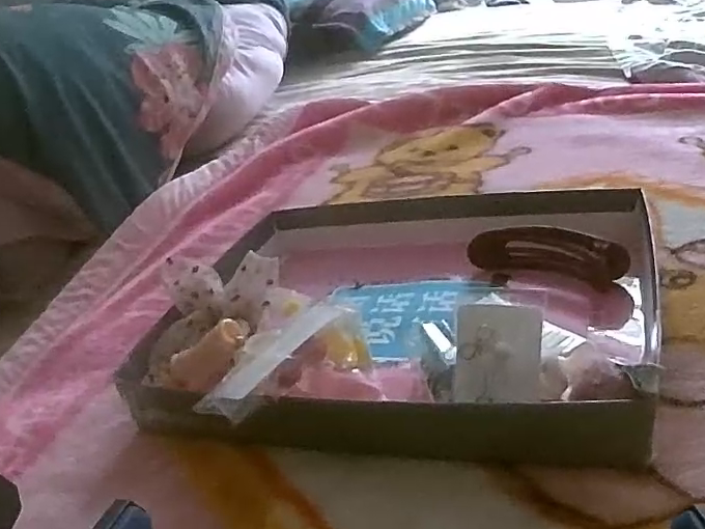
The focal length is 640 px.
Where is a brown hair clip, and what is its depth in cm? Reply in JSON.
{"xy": [585, 258], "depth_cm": 39.2}
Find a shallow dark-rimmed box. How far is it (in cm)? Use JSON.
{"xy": [545, 432], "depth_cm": 27.2}
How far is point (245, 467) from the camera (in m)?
0.320
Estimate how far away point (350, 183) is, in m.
0.635
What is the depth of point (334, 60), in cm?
130.1
